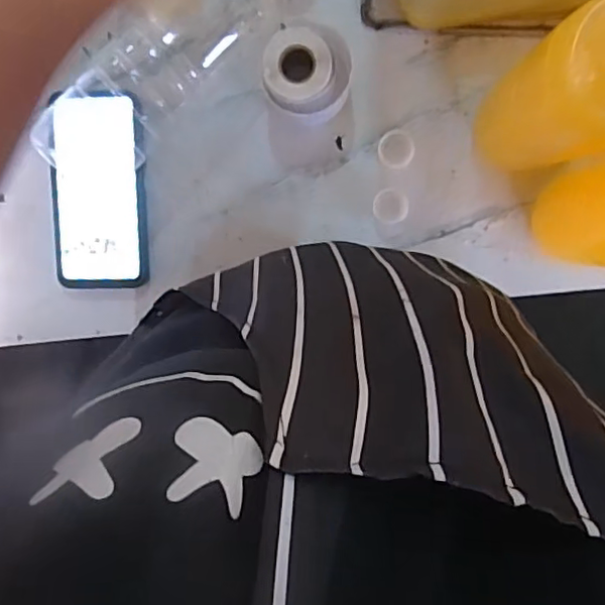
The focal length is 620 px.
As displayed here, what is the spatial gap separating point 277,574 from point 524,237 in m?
0.44

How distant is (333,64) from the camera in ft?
1.57

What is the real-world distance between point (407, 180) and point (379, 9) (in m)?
0.14

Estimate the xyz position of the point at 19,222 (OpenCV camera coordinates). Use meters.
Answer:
(-0.252, -0.071, 0.553)

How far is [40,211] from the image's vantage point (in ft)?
1.79

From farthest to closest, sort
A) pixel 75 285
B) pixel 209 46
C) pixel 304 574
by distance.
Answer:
pixel 75 285 → pixel 209 46 → pixel 304 574

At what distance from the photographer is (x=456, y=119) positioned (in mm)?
524

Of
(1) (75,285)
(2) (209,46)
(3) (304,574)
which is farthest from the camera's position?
(1) (75,285)

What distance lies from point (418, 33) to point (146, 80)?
0.23 metres

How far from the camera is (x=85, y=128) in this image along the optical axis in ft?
1.73

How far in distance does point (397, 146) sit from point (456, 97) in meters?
0.07

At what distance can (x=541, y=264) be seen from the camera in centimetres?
53.3

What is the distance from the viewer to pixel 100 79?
0.48 metres

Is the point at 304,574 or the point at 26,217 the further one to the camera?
the point at 26,217

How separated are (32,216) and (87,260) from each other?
6.3 cm

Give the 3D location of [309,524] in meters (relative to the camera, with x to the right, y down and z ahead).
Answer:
(0.002, 0.060, 0.169)

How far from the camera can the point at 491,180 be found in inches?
20.69

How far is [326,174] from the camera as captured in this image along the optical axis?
0.54 meters

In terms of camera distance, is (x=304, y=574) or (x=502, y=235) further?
(x=502, y=235)

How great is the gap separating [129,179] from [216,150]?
0.257 feet

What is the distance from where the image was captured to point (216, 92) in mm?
520

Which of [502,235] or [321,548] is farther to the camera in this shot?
[502,235]

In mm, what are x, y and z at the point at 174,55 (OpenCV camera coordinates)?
(-102, -197, 497)
